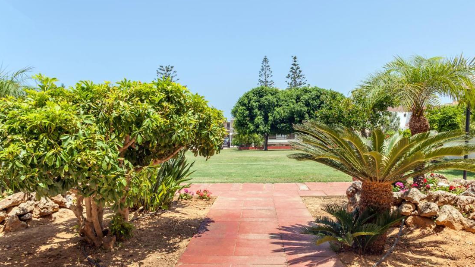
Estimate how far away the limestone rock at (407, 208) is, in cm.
608.2
